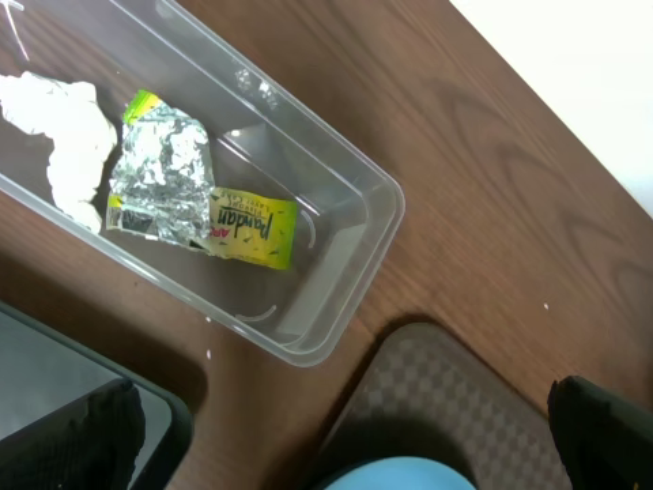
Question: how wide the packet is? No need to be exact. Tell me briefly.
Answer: It's about 0.06 meters across.

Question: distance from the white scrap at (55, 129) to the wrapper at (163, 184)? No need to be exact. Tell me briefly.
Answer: Looks like 0.07 meters.

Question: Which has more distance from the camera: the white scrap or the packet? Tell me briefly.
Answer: I'd go with the packet.

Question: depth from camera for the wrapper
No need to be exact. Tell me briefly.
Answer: Somewhere near 0.30 meters.

